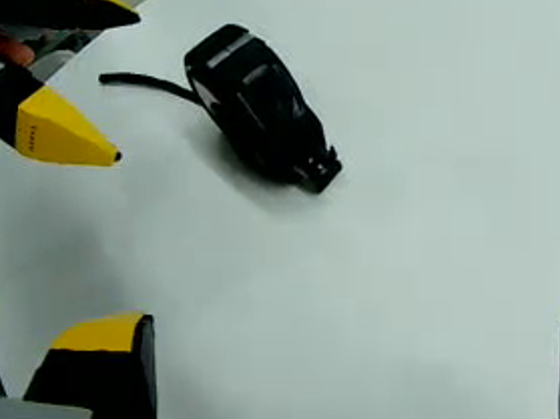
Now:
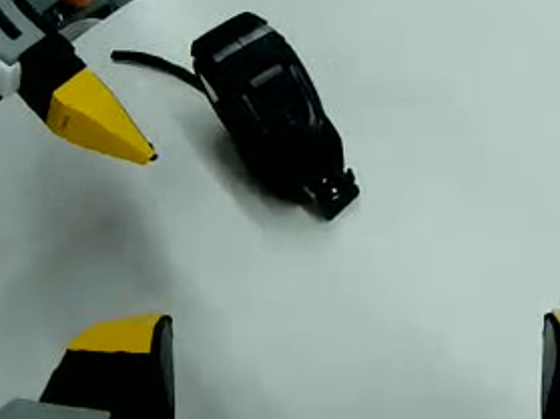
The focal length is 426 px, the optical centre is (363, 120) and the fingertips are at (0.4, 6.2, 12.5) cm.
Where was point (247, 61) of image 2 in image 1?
[237, 64]
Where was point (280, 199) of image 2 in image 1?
[275, 182]
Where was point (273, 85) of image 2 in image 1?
[262, 81]
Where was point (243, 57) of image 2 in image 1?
[233, 61]
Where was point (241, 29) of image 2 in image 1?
[227, 38]
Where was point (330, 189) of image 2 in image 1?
[317, 166]
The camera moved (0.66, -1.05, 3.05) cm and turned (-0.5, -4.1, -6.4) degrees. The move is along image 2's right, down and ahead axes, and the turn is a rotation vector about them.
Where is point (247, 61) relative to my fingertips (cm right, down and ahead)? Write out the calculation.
In image 1: (237, 64)
Lens distortion: small
Corrected for the turn = (237, 64) rotated by (0.5, 4.1, 6.4) degrees = (276, 49)
Shift in x = 276 - 247 = 29 px
Pixels from centre = 276 - 363 = -87 px
Depth = (focal length * move right - pixels from centre * move ahead) / shift = (426 * 0.66 - (-87) * 3.05) / 29 = (281.16 - (-265.35)) / 29 = 546.51 / 29 = 18.8 cm
Right of the camera: about -5.3 cm
Down from the camera: about -2.7 cm
Offset = (right, down, depth) - fingertips = (-5.3, -2.7, 18.8) - (0.4, 6.2, 12.5) = (-5.7, -8.9, 6.3) cm
Between the fingers? no
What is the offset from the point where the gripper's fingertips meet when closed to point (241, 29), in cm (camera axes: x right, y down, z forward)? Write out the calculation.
In image 1: (227, 38)
Lens distortion: too large to triangulate
Depth by eye: about 20.5 cm
Right of the camera: about -6.1 cm
Down from the camera: about -4.6 cm
Offset = (right, down, depth) - fingertips = (-6.1, -4.6, 20.5) - (0.4, 6.2, 12.5) = (-6.5, -10.8, 8.0) cm
Between the fingers? no
